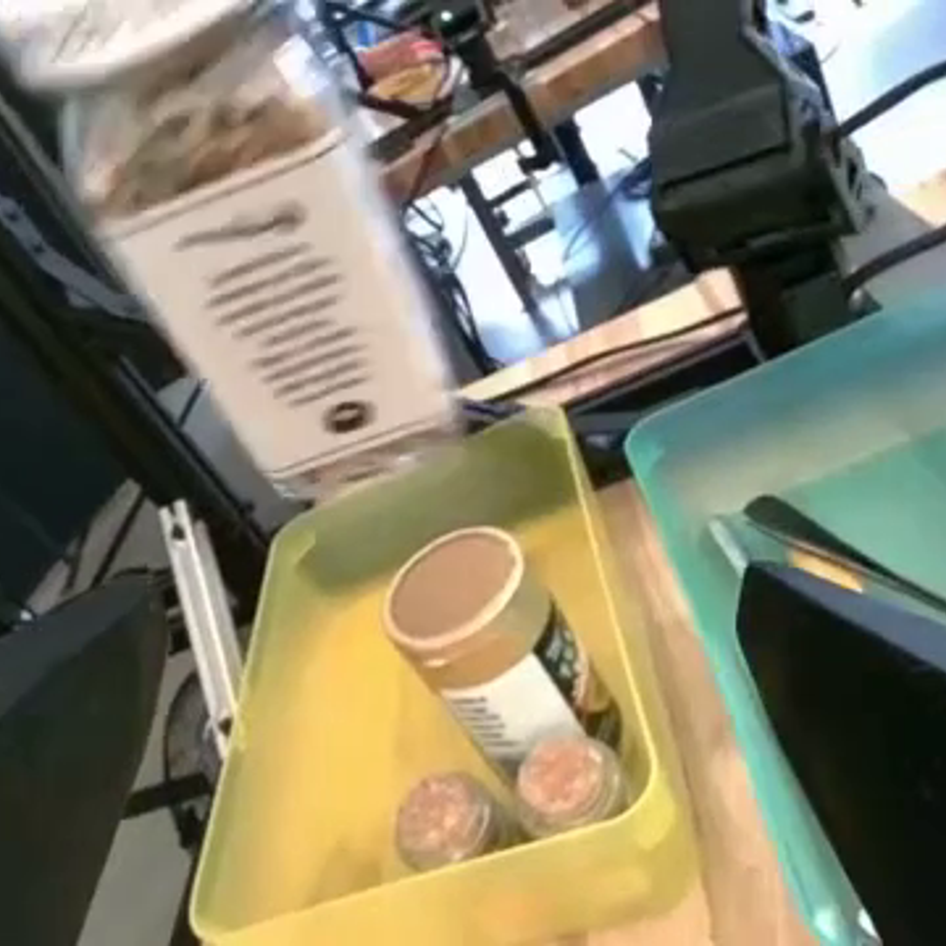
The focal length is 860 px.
Prompt: Which way would a fan aimed from the white lid at <111, 48> at the spice jar at <479, 629> push the air, left or right as seen by the camera?
Response: right

Prompt: After the wrist spins the camera 180 degrees about its viewing axis, where does the white lid at <111, 48> appear, right or left?
Response: right

